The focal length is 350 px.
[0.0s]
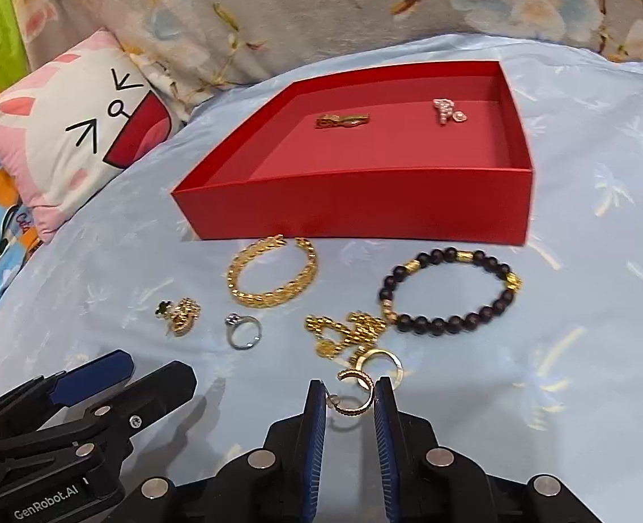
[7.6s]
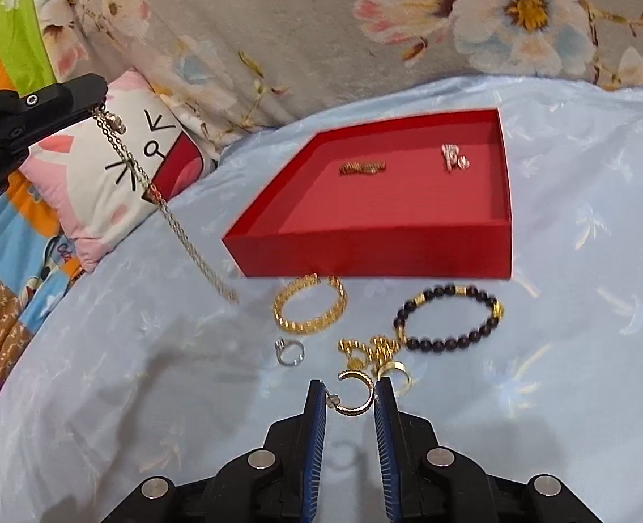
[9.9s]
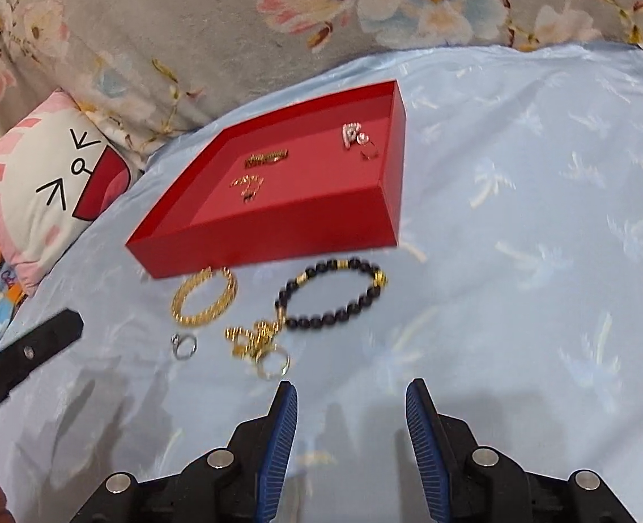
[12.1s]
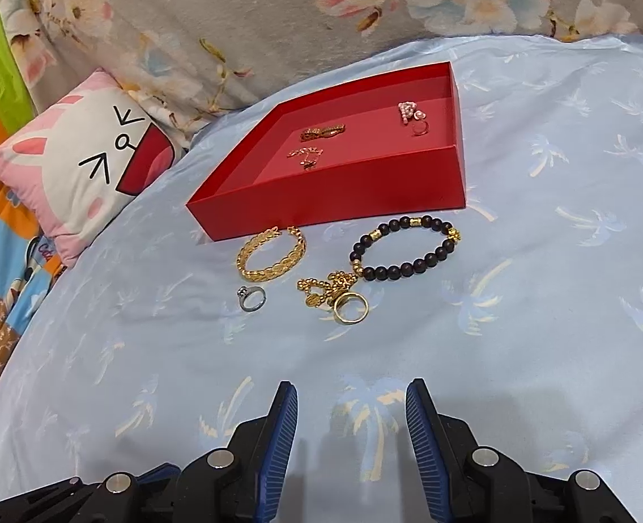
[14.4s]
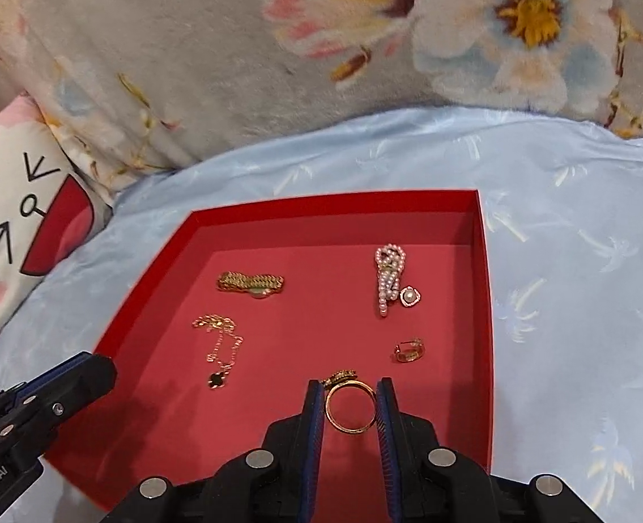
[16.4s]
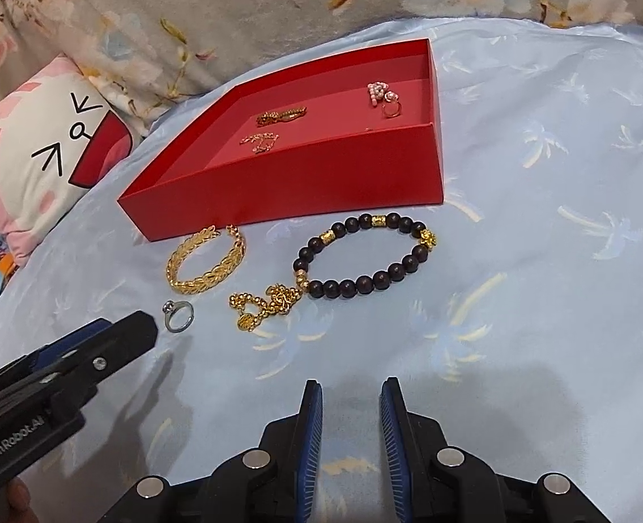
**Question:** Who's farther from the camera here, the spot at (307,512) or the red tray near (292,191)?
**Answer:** The red tray near (292,191).

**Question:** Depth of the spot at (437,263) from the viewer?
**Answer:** Around 0.160 m.

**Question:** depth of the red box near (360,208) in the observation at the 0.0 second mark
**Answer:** Around 0.200 m.

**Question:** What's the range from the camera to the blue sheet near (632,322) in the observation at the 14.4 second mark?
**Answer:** Around 0.150 m.

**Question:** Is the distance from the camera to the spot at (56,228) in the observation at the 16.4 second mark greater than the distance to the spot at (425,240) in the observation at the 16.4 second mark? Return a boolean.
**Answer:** True

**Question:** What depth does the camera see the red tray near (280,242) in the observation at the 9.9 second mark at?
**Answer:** Around 0.251 m.

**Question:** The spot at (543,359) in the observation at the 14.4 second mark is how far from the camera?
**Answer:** Around 0.165 m.

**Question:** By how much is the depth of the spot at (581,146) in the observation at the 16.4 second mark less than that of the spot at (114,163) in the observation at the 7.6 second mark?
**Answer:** 0.387 m.

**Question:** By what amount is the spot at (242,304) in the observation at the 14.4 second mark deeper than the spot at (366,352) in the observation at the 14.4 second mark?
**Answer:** Around 0.060 m.

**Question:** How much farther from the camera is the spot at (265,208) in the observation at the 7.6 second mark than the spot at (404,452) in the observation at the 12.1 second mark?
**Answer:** 0.234 m.

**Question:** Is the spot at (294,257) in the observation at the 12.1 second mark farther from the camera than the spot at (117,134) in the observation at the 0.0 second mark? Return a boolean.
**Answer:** False

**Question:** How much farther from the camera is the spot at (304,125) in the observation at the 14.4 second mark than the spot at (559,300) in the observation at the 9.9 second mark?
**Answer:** 0.262 m.

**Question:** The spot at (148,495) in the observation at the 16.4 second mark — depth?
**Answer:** Around 0.058 m.

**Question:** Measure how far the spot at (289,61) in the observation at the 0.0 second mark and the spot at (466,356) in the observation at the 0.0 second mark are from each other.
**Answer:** Around 0.576 m.

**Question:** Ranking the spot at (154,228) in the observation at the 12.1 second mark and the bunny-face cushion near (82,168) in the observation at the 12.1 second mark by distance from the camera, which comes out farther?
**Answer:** The bunny-face cushion near (82,168) in the observation at the 12.1 second mark.

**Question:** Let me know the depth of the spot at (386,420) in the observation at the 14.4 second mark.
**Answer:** Around 0.089 m.

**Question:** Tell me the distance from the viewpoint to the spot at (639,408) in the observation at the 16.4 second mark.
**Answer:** Around 0.078 m.

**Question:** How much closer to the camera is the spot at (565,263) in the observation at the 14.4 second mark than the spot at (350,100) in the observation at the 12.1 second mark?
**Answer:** 0.227 m.

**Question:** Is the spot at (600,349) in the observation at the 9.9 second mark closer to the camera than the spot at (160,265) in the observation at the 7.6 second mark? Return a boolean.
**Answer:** True

